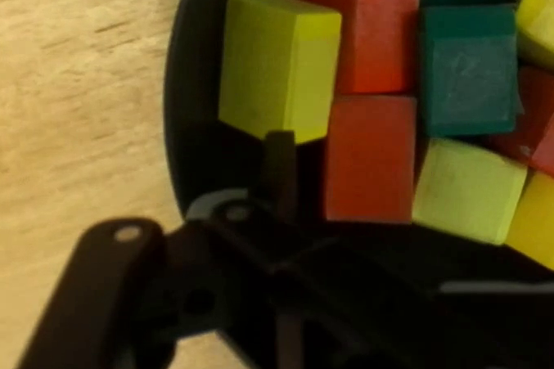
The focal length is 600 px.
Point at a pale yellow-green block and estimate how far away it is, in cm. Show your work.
Position in the image: (281, 29)
Endpoints: (222, 60), (334, 74)
Span in the image = √((334 − 222)² + (74 − 60)²) = 113 px
Physical span ≈ 3.2 cm
Distance = focal length × physical span ÷ span in the image = 600 × 3.2 ÷ 113 = 17.0 cm
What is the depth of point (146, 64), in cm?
20.6
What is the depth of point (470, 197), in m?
0.190
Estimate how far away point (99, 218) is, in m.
0.213
